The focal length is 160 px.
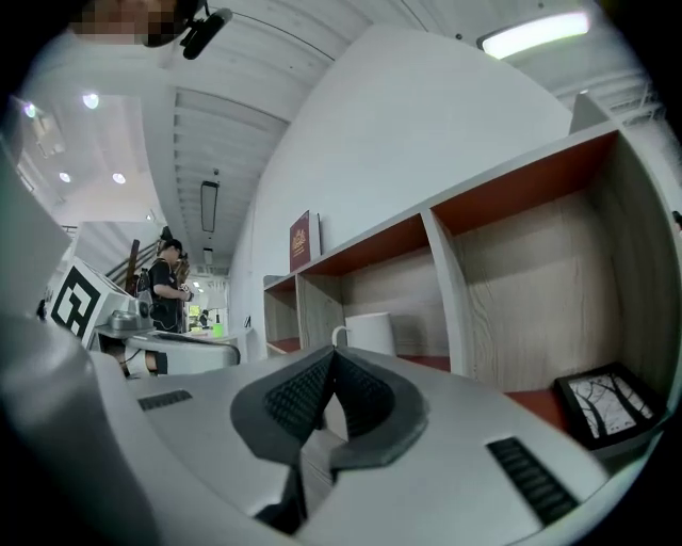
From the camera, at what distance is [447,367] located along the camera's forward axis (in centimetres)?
19.4

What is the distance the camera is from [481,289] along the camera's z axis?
200 mm

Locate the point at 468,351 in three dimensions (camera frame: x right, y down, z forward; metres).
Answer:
(0.152, 0.096, 0.148)

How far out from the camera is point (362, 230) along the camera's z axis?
397mm

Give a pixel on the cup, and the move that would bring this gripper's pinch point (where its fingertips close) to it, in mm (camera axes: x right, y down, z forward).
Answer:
(368, 332), offset (52, 45, 136)

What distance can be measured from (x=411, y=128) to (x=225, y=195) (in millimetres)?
2585

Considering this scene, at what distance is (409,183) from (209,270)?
483.8 centimetres

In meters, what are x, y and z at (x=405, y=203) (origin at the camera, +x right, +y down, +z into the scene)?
(0.138, -0.140, 0.309)

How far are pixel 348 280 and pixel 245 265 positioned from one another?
1764 millimetres

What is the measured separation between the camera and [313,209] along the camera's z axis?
59.8 centimetres

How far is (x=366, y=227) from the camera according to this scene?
1.277 feet

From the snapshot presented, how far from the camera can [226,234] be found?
291.0 cm

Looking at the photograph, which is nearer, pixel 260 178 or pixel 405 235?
pixel 405 235

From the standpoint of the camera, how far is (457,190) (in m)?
0.128

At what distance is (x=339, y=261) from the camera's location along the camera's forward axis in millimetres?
317

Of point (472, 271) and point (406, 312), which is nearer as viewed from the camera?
point (472, 271)

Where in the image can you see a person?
(165, 283)

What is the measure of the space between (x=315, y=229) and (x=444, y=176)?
383 millimetres

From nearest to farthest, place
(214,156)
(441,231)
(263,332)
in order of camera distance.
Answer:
(441,231) → (263,332) → (214,156)
